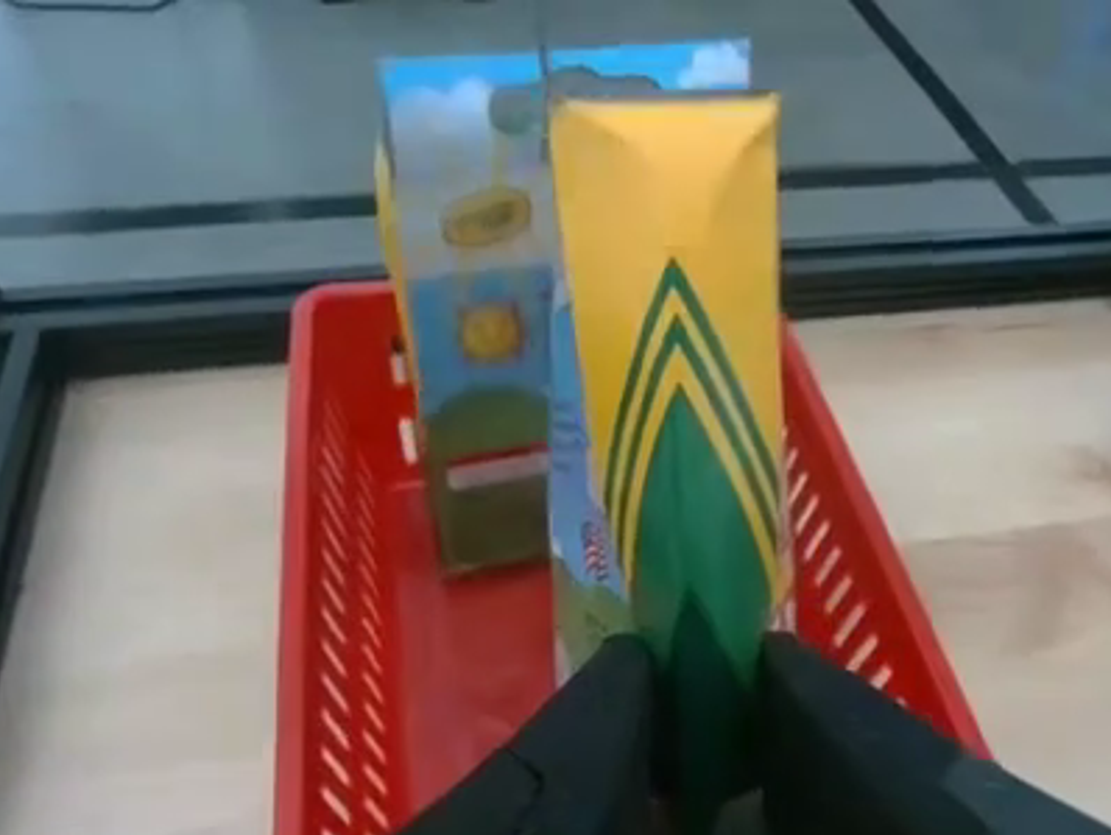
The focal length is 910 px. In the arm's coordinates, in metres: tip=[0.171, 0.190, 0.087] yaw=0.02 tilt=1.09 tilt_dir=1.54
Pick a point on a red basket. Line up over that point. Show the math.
Red basket: pixel (327, 590)
Going straight down, the gripper lands at: (709, 668)
Offset right in the image ≈ -0.063 m
Offset up in the image ≈ 0.045 m
Image right, in the arm's axes = (cos(yaw), sin(yaw)) = (cos(0.02), sin(0.02)) = (1.000, 0.020)
Image up, in the arm's axes = (-sin(yaw), cos(yaw)) = (-0.020, 1.000)
Move = offset right * image right + offset up * image up = -0.063 * (1.000, 0.020) + 0.045 * (-0.020, 1.000) = (-0.064, 0.044) m
Goal = tip + move = (0.171, 0.190) + (-0.064, 0.044) = (0.107, 0.234) m
Distance to move = sqrt((-0.064)^2 + 0.044^2) = 0.078 m
Lined up to begin with (within 0.02 m)? 0.078 >= 0.02, so no
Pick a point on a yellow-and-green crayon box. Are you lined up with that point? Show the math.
Yellow-and-green crayon box: pixel (662, 367)
Going straight down, the gripper lands at: (709, 668)
Offset right in the image ≈ -0.010 m
Offset up in the image ≈ 0.014 m
Image right, in the arm's axes = (cos(yaw), sin(yaw)) = (cos(0.02), sin(0.02)) = (1.000, 0.020)
Image up, in the arm's axes = (-sin(yaw), cos(yaw)) = (-0.020, 1.000)
Move = offset right * image right + offset up * image up = -0.010 * (1.000, 0.020) + 0.014 * (-0.020, 1.000) = (-0.010, 0.014) m
Goal = tip + move = (0.171, 0.190) + (-0.010, 0.014) = (0.161, 0.204) m
Distance to move = sqrt((-0.010)^2 + 0.014^2) = 0.017 m
Lined up (within 0.02 m)? 0.017 < 0.02, so yes
